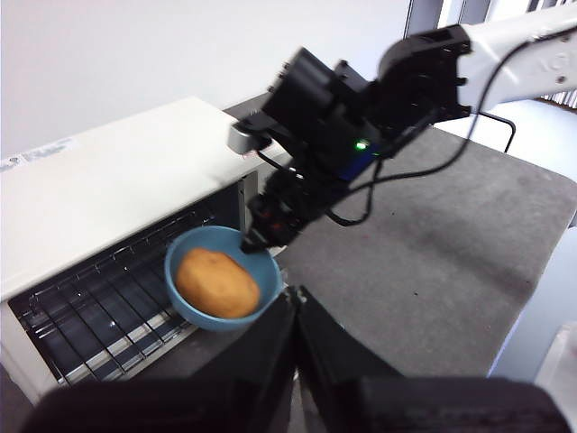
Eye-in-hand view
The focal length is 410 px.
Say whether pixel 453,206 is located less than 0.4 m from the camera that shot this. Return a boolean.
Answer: False
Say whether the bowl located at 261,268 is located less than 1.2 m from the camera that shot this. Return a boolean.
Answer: True
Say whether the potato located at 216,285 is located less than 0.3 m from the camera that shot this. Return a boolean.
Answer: False
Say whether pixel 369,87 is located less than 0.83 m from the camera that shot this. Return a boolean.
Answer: True
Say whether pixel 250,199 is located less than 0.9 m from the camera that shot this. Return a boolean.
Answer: True
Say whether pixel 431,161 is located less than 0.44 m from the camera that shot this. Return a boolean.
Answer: False
